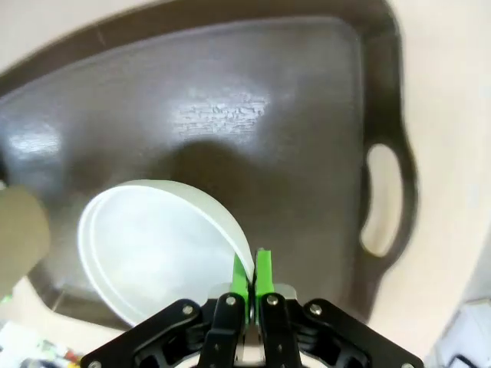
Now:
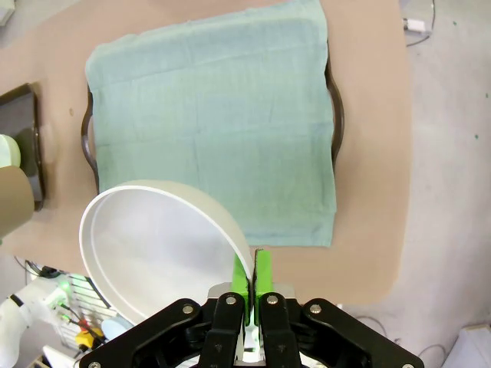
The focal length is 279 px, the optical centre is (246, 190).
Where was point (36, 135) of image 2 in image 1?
out of view
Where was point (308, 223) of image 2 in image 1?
hidden
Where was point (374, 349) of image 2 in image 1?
on the gripper
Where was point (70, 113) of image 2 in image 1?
out of view
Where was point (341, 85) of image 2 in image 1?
[409, 129]
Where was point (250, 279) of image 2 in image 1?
on the gripper
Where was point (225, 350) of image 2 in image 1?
on the gripper
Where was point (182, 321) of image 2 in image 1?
on the gripper
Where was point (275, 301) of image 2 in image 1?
on the gripper
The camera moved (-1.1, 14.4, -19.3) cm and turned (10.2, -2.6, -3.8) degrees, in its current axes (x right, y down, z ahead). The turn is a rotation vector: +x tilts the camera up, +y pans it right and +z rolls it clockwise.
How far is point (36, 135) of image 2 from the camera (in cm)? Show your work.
Same point in image 1: out of view, so can't triangulate
Depth ≈ 47.4 cm
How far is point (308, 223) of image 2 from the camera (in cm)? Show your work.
Same point in image 1: hidden, so can't triangulate
Depth ≈ 39.8 cm
